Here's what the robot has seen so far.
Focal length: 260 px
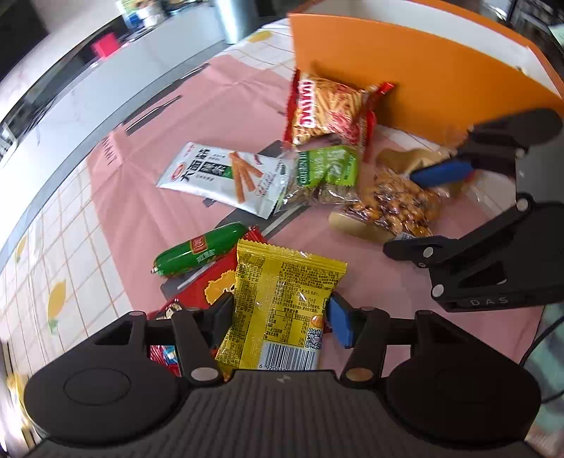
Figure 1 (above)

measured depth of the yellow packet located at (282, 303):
5.6in.
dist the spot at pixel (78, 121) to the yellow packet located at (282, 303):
61.8in.
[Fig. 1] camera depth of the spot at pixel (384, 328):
3.4in.
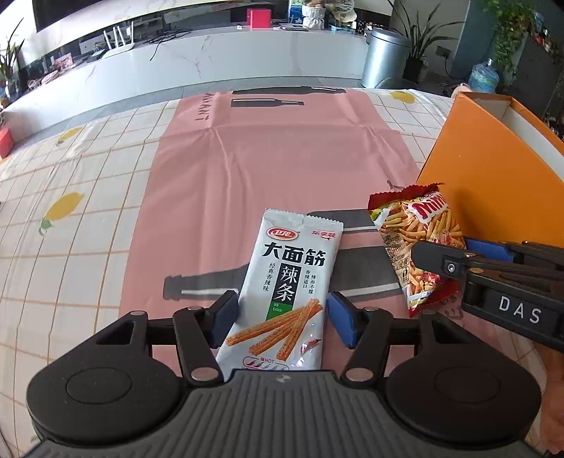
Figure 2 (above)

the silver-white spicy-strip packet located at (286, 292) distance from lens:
6.1in.
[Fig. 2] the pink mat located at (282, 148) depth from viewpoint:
10.5in.
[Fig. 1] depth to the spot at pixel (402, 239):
6.5in.
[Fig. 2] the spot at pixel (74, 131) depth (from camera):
11.9in.
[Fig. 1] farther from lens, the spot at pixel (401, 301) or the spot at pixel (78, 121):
The spot at pixel (78, 121).
